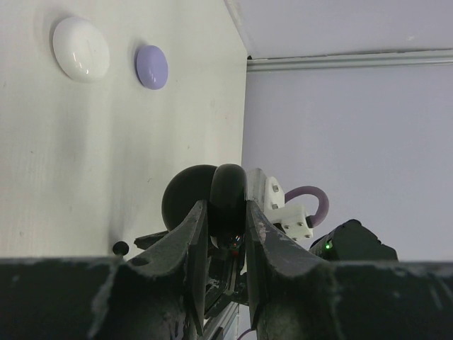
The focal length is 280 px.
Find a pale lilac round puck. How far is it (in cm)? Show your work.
Pixel: (151, 60)
Opposite edges: (149, 45), (154, 89)
Size in the image = sqrt((154 - 149)^2 + (89 - 45)^2) = 44 px
Physical size: about 4.8 cm
Distance = focal length * physical size / size in the image = 280 * 4.8 / 44 = 30.5 cm
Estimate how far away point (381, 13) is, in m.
0.617
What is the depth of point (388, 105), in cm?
79.1
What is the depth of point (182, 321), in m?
0.064
